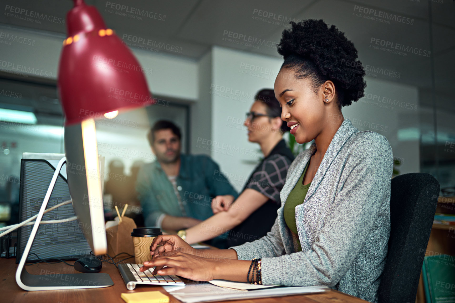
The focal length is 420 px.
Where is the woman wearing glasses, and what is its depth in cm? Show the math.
Pixel: (256, 185)
Edges: (226, 246), (272, 89)
Span in the image = sqrt((272 - 226)**2 + (246 - 89)**2) = 164 px
True span ~ 66.1 cm
Distance from the camera = focal length * true span / span in the image = 420 * 66.1 / 164 = 169.3 cm
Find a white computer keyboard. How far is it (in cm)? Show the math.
Pixel: (145, 276)
Edges: (118, 270), (184, 284)
Span in the image = sqrt((184 - 118)**2 + (284 - 270)**2) = 67 px
True span ~ 15.9 cm
Distance from the camera = focal length * true span / span in the image = 420 * 15.9 / 67 = 99.7 cm
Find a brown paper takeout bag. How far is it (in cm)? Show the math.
Pixel: (120, 237)
Edges: (117, 257), (126, 217)
Span in the image = sqrt((126 - 117)**2 + (257 - 217)**2) = 41 px
True span ~ 13.2 cm
Distance from the camera = focal length * true span / span in the image = 420 * 13.2 / 41 = 135.2 cm
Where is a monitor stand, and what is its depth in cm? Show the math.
Pixel: (51, 276)
Edges: (59, 162), (62, 288)
Span in the image = sqrt((62 - 59)**2 + (288 - 162)**2) = 126 px
True span ~ 30.0 cm
Distance from the camera = focal length * true span / span in the image = 420 * 30.0 / 126 = 100.0 cm
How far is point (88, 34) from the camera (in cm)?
74.1
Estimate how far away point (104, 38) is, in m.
0.749
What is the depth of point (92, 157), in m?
0.803
